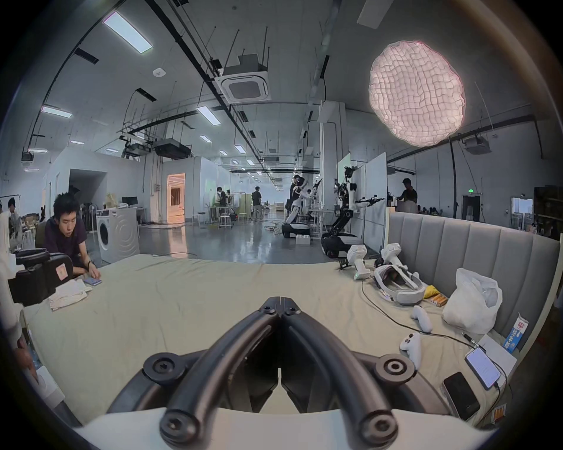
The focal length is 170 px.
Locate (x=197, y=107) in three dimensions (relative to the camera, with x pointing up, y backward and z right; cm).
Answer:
(298.3, -322.1, -212.1)

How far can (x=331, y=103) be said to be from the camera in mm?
3449

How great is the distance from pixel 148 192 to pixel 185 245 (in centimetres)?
455.4

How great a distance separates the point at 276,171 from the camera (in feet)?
23.175

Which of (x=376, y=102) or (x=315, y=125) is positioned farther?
(x=315, y=125)

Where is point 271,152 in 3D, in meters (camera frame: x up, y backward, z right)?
(3.553, -7.726, -0.480)

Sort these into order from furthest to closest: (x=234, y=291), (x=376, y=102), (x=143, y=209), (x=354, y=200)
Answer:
(x=143, y=209)
(x=354, y=200)
(x=376, y=102)
(x=234, y=291)

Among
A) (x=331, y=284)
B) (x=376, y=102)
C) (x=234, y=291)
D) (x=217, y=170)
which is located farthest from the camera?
(x=217, y=170)

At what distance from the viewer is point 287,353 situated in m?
0.076

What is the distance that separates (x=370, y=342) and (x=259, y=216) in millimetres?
6635

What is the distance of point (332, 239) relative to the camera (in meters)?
2.619

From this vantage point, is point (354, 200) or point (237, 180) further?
point (237, 180)

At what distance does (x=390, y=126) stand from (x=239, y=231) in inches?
180.67

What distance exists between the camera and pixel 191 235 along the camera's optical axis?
14.509 ft

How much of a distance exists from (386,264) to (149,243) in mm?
4574

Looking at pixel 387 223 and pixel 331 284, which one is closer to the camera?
pixel 331 284

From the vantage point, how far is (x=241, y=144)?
6983 mm

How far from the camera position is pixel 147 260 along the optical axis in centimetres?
95.0

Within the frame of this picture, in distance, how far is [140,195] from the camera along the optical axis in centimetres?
550.8

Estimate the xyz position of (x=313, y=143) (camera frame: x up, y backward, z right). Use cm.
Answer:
(359.3, -671.2, 139.5)

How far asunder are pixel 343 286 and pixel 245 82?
3590 millimetres

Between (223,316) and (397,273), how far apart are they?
0.845m

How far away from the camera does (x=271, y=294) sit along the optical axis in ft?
2.247
